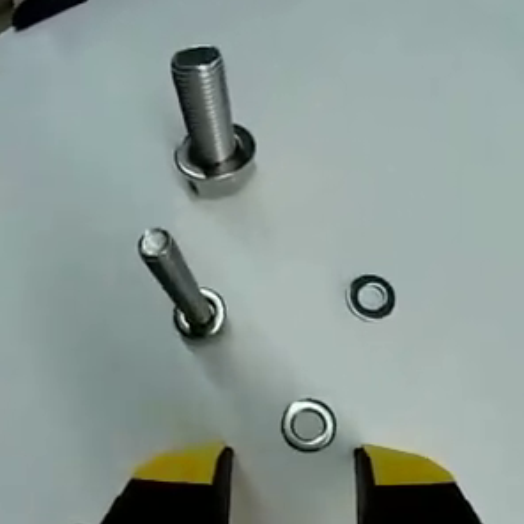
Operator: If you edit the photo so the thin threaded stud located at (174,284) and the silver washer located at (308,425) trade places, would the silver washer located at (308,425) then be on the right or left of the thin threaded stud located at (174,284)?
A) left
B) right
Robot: A)
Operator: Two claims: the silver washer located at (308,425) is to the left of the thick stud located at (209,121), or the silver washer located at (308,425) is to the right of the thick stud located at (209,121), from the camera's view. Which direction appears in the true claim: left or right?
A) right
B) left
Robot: A)
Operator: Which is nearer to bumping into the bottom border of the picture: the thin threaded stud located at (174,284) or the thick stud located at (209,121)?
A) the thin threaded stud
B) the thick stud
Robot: A)
